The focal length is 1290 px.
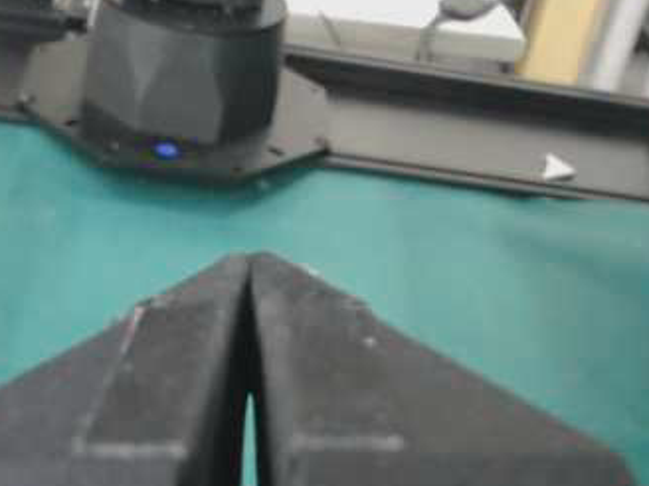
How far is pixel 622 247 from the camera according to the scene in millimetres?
803

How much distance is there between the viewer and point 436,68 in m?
0.963

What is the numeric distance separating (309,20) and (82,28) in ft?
0.800

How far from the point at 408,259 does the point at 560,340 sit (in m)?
0.098

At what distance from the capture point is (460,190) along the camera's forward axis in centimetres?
82.8

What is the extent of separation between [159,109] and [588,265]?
27.2cm

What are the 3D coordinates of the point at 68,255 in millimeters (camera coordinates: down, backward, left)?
(7, -672, 135)

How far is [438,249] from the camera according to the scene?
2.485ft

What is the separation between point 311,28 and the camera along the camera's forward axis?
110.8cm

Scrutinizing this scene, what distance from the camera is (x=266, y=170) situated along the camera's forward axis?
77.4 cm

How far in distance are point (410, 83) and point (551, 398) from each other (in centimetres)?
36.0

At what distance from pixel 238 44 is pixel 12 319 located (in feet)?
0.734

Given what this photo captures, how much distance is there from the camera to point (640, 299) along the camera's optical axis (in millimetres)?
754

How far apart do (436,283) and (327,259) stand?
6.2 centimetres

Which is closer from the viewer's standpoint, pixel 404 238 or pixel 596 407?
pixel 596 407

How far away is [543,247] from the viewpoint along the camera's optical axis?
783 millimetres

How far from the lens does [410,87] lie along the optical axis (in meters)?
0.950

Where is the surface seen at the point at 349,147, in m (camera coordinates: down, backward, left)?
(-0.064, -0.855, -0.016)

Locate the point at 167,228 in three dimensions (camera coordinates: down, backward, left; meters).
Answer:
(-0.008, -0.716, 0.088)

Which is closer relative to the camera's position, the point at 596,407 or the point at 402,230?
the point at 596,407
